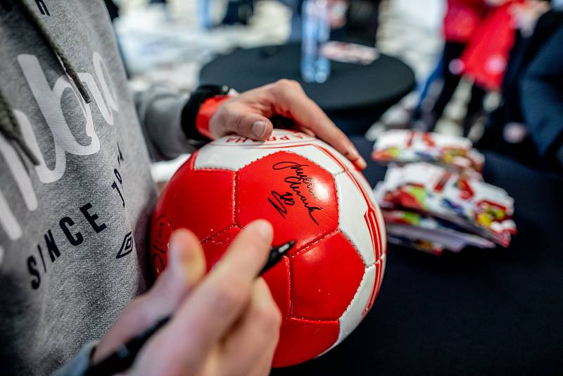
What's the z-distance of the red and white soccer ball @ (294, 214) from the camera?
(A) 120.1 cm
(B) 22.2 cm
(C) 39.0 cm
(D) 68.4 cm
(C)
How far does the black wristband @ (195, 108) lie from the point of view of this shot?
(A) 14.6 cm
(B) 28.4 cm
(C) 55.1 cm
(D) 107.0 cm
(C)
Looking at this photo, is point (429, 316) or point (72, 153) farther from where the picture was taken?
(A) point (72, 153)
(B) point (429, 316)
(B)
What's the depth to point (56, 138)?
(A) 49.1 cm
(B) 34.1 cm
(B)
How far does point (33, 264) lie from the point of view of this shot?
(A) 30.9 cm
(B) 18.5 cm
(A)
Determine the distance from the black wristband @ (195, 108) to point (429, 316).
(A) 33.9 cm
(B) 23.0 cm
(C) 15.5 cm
(A)
